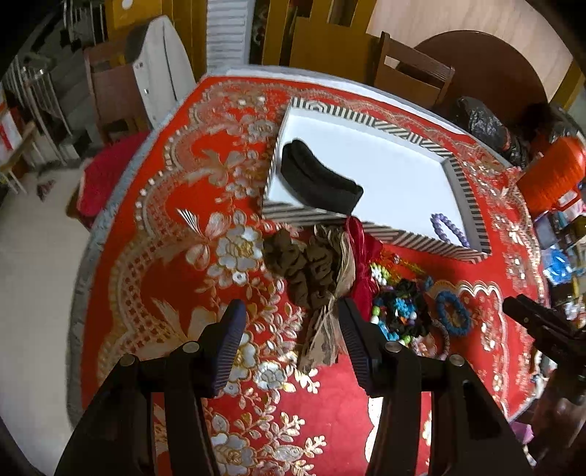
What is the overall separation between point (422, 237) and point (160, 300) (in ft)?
0.904

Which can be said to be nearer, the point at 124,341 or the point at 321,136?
the point at 124,341

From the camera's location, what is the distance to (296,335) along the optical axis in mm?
189

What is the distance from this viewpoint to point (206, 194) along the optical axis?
23.9 centimetres

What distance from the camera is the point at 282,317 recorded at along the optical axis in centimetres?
19.5

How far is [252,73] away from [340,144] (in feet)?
1.049

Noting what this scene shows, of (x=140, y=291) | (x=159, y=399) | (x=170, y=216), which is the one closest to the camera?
(x=159, y=399)

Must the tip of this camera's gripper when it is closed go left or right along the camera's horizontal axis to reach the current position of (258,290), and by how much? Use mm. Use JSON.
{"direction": "left", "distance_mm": 32}

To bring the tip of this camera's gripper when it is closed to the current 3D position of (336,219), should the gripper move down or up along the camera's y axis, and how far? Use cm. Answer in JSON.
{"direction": "up", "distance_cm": 6.0}

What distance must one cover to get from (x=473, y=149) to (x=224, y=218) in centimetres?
67.3

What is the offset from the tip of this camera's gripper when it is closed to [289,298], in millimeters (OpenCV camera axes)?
(-3, 14, 73)

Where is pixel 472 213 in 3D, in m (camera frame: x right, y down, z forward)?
(0.293, -0.053, 0.280)

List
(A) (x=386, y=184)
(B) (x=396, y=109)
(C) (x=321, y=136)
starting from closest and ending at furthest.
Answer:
1. (A) (x=386, y=184)
2. (C) (x=321, y=136)
3. (B) (x=396, y=109)

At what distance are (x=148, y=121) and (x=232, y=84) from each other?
549 mm

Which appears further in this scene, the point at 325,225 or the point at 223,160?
the point at 223,160

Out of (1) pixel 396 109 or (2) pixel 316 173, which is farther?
(1) pixel 396 109

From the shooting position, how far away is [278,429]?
5.79 inches

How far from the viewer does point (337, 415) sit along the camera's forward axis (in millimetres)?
159

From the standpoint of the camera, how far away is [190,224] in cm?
22.0

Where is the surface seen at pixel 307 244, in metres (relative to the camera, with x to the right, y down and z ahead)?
(0.015, -0.001, 0.233)

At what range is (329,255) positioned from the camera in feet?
0.584

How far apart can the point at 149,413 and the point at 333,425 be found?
0.564ft

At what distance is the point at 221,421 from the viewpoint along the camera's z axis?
5.61 inches

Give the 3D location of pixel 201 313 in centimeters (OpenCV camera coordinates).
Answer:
(-8.2, 6.0, 18.4)

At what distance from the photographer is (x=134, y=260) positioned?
0.191 meters

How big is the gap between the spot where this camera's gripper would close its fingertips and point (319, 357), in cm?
6.9

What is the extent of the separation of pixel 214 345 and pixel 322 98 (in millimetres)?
471
